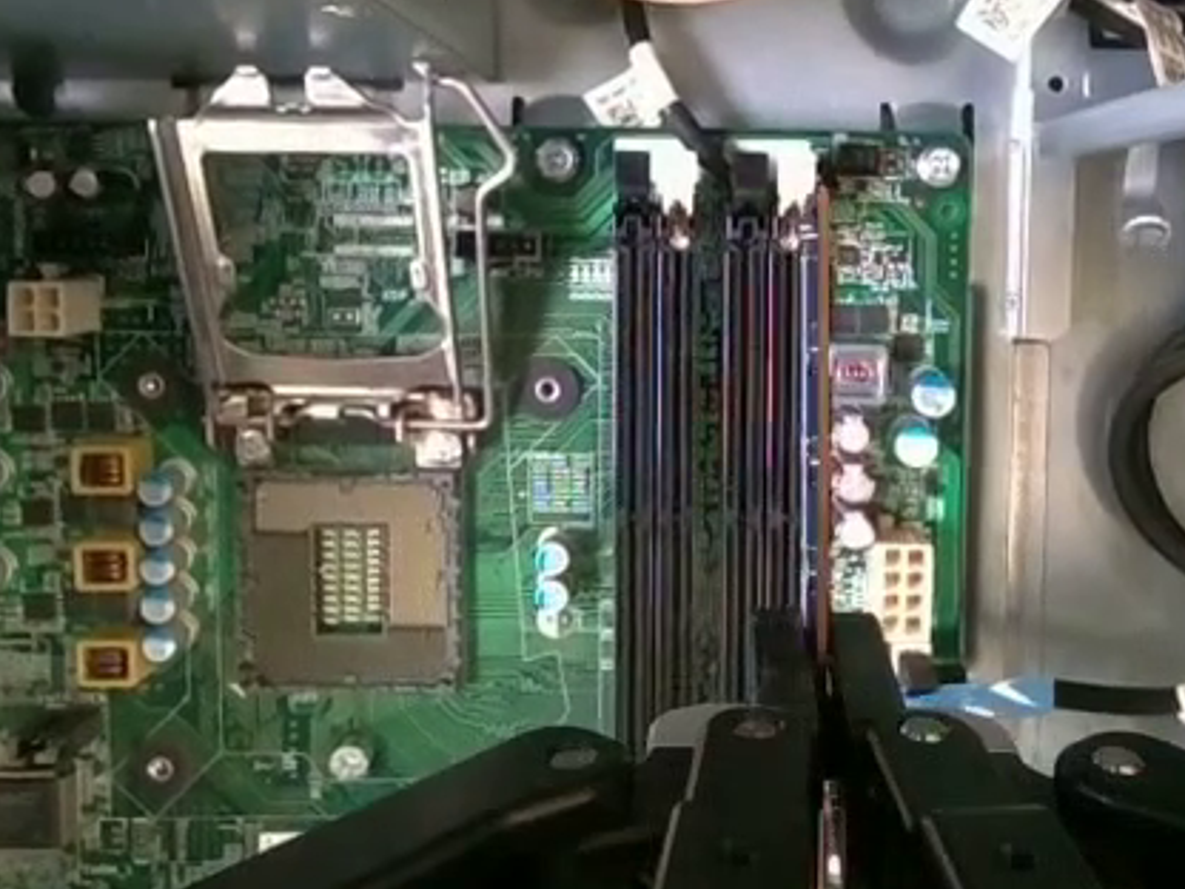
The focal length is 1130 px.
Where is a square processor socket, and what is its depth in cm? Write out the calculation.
Location: (348, 557)
Edge pixels: (249, 582), (457, 582)
Size in pixels = 457 - 249 = 208 px
Actual size ≈ 4.0 cm
Distance = focal length × actual size / size in pixels = 1130 × 4.0 / 208 = 21.7 cm
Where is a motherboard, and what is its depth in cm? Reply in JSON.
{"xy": [189, 576], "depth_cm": 21.5}
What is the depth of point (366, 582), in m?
0.216
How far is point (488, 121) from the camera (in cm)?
18.8
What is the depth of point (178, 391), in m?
0.213
